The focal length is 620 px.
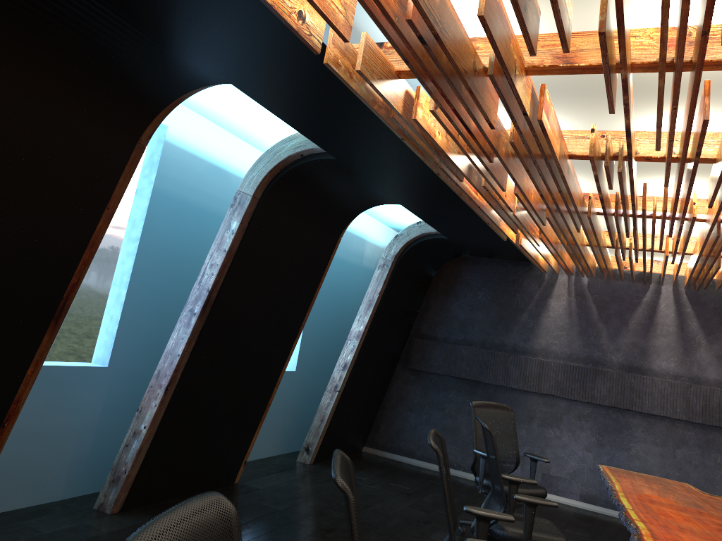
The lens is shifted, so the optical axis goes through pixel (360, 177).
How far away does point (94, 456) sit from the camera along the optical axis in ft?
17.4

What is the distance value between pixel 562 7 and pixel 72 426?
497 cm

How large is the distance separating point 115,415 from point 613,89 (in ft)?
16.2

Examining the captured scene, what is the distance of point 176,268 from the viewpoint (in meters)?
6.11

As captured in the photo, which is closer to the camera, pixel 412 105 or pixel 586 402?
pixel 412 105

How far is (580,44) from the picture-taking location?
9.74ft

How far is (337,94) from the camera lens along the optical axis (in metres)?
3.68

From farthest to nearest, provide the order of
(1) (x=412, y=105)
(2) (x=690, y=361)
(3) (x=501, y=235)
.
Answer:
(2) (x=690, y=361) > (3) (x=501, y=235) > (1) (x=412, y=105)

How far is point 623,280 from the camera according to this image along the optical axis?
8408mm

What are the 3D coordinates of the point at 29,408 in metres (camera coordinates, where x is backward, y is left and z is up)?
(-4.71, 2.53, -1.76)

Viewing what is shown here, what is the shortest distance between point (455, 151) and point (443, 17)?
177 cm

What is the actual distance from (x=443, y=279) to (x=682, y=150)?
636 centimetres

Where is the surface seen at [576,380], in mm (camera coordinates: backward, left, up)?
(-8273, -2882, -2717)

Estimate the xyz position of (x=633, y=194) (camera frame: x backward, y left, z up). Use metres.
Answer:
(-4.25, -1.87, -0.11)

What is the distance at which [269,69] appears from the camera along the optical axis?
347 centimetres

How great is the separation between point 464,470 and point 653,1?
7300mm

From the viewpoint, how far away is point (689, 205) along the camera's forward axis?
5.33 meters

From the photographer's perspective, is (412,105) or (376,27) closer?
(412,105)

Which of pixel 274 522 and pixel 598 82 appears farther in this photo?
pixel 274 522

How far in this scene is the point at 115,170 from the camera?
3.90 meters

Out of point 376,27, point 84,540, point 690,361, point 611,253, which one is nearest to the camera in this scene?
point 376,27

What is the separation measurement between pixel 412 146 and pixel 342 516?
12.7 feet

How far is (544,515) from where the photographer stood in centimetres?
713
